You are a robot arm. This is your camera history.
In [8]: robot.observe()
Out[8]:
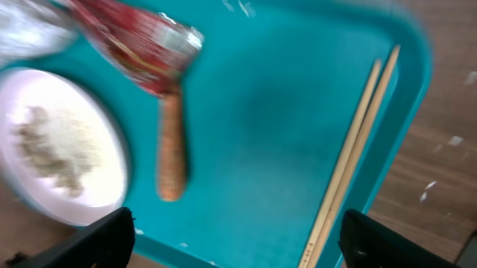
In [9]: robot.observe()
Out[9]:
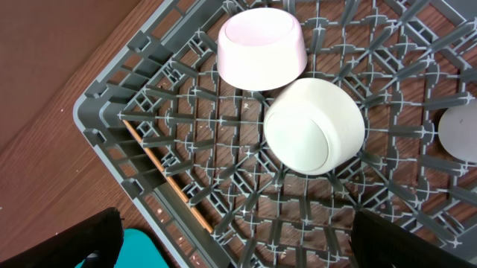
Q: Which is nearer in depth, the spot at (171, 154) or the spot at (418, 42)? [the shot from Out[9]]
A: The spot at (418, 42)
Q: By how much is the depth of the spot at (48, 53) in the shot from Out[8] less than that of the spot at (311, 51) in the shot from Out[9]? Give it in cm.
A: 12.6 centimeters
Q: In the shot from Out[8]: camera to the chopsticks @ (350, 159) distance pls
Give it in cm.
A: 19.7 centimeters
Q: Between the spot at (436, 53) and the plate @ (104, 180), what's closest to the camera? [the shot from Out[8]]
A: The spot at (436, 53)
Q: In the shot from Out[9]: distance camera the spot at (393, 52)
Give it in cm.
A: 32.6 centimeters
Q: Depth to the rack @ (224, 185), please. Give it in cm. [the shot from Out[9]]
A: 39.4 centimeters
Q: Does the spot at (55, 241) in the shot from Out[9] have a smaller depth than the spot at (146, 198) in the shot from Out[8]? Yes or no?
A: Yes
